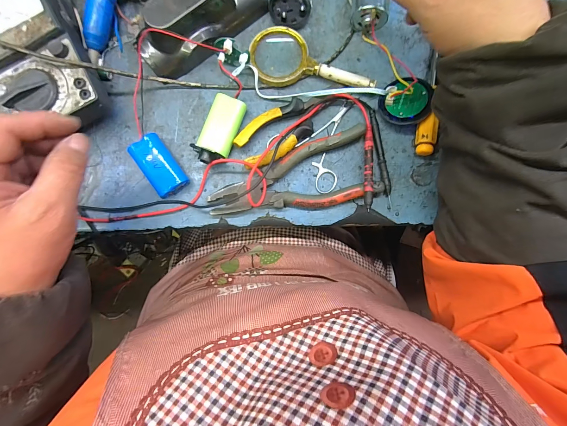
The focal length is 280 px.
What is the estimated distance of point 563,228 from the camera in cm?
24.2

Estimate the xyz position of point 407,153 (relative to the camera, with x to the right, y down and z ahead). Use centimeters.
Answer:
(14.8, -7.1, 33.8)

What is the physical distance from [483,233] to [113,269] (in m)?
1.173

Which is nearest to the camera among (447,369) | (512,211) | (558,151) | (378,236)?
(447,369)

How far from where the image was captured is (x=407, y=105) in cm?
31.9

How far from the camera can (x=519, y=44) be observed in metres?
0.184

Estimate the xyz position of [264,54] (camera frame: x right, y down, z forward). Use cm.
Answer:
(-2.2, -18.8, 33.6)

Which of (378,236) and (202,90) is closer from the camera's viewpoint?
(202,90)

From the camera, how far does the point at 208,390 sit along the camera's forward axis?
16.2 cm

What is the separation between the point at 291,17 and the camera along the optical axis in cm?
34.0

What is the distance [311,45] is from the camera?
0.343 m

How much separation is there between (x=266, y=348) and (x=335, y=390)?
0.055 metres

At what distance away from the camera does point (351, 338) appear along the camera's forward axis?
0.173 meters

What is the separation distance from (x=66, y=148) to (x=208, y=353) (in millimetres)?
181

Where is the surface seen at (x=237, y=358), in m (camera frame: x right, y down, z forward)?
(-0.029, 0.091, 0.178)

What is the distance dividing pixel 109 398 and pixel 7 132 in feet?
0.590

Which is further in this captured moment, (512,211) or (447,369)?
(512,211)

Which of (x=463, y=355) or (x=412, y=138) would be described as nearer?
(x=463, y=355)

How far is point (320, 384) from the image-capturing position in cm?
15.0

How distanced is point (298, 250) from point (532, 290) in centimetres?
21.8

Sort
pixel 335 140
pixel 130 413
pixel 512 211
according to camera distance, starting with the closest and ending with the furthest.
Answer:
pixel 130 413 → pixel 512 211 → pixel 335 140

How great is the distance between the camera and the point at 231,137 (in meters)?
0.317

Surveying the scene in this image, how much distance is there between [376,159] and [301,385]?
0.259m
